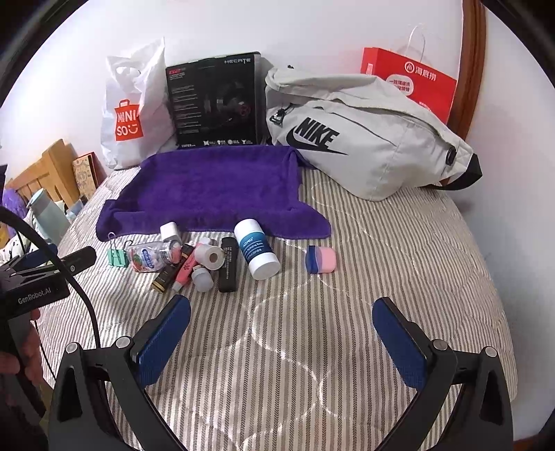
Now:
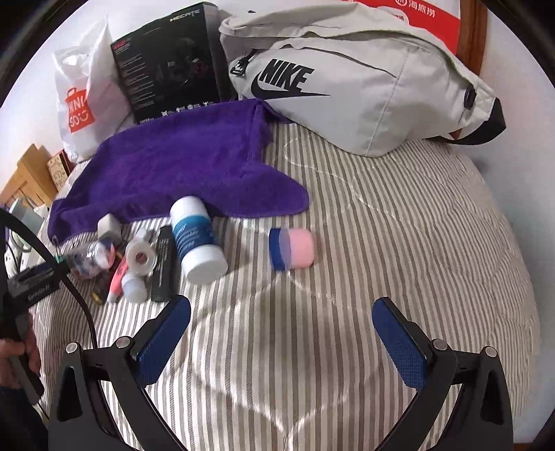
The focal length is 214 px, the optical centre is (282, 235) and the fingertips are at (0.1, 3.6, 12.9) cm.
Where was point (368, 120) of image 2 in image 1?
[374, 176]
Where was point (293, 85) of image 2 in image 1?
[322, 143]
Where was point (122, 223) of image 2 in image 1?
[181, 231]
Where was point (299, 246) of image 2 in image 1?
[326, 258]
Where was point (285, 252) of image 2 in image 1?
[318, 260]
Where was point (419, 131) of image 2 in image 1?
[410, 183]
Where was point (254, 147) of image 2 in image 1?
[295, 189]
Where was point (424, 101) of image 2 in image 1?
[415, 162]
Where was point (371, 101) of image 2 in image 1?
[377, 162]
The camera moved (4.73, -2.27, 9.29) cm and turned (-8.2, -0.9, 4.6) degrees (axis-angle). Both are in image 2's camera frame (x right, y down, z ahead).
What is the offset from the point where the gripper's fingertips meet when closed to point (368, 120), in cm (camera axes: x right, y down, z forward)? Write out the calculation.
Match in image 1: (374, 176)
Lens distortion: too large to triangulate
Depth ≈ 20.3 cm
Right of the camera ≈ 9.8 cm
Down from the camera ≈ -13.0 cm
Offset = (right, down, depth) - fingertips = (9.8, -13.0, 20.3) - (0.1, 3.6, 12.9) = (9.7, -16.6, 7.4) cm
Would closing now pinch that exact spot? no
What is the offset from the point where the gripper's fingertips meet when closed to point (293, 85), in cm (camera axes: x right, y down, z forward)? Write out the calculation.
Match in image 1: (322, 143)
Lens distortion: too large to triangulate
Depth ≈ 23.0 cm
Right of the camera ≈ 1.5 cm
Down from the camera ≈ -19.6 cm
Offset = (right, down, depth) - fingertips = (1.5, -19.6, 23.0) - (0.1, 3.6, 12.9) = (1.4, -23.2, 10.1) cm
Would closing now pinch that exact spot? no
